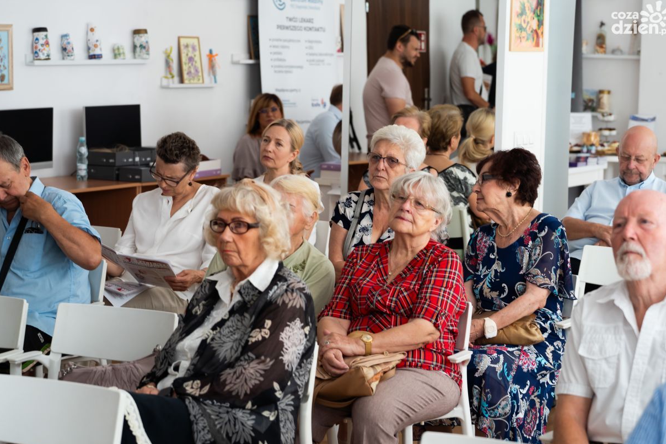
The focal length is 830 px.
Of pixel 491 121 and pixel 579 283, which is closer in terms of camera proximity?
pixel 579 283

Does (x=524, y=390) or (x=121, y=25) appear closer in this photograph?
(x=524, y=390)

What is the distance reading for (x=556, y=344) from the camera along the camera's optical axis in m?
3.41

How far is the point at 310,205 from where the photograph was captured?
11.1ft

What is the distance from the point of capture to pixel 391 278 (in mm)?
3085

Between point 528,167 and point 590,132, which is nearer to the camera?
point 528,167

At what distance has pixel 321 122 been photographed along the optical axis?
7.38 meters

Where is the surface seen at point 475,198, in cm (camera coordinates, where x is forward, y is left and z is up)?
(393, -67, 11)

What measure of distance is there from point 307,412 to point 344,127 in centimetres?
338

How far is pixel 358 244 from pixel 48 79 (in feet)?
11.6

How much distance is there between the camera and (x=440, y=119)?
522cm

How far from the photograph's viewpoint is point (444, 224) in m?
3.35

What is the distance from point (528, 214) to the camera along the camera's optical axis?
3.50 meters

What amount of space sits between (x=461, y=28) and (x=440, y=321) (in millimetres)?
4730

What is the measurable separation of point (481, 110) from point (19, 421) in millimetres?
4090

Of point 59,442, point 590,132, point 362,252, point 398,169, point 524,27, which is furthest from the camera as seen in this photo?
point 590,132

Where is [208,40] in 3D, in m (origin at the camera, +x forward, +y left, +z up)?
(7.51, 1.12, 1.63)

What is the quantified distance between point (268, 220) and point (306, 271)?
0.68 metres

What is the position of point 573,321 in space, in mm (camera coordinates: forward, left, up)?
(2314, -668, -276)

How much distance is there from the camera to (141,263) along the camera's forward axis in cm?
360

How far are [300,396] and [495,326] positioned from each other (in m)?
1.08

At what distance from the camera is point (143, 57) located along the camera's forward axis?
269 inches

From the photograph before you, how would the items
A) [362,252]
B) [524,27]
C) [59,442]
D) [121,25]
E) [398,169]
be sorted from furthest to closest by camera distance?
[121,25]
[524,27]
[398,169]
[362,252]
[59,442]
